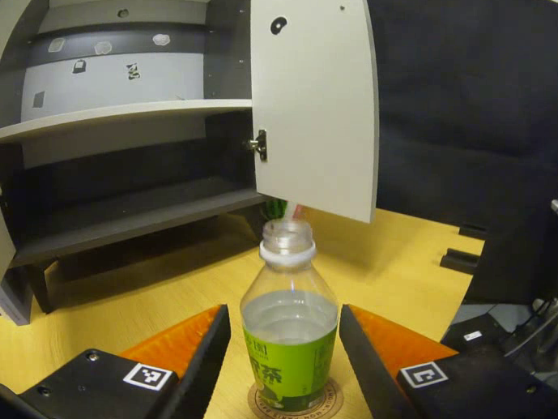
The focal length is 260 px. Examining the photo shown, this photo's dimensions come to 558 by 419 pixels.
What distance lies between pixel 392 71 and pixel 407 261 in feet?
2.57

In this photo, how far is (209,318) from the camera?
12.5 centimetres

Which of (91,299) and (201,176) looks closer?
(91,299)

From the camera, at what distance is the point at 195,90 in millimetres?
604

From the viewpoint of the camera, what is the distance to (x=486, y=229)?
477 mm

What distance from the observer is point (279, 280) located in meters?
0.13

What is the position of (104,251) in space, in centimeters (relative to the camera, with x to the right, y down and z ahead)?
(-39.6, 11.3, 48.7)

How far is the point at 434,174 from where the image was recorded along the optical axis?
915mm

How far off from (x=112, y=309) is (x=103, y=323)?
0.04 m

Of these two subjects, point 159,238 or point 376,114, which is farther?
point 159,238

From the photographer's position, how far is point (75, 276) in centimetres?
38.3

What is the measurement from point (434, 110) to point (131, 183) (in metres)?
1.08

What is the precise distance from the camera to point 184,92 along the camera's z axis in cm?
58.6

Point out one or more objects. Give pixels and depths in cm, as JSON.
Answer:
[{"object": "bottle", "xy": [289, 325], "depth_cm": 12.1}]

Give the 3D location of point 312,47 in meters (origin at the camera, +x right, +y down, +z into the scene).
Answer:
(0.046, -0.259, 0.297)

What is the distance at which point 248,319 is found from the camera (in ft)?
0.42

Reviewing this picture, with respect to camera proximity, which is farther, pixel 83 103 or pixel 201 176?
pixel 201 176

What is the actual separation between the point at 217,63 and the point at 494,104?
4.325 ft
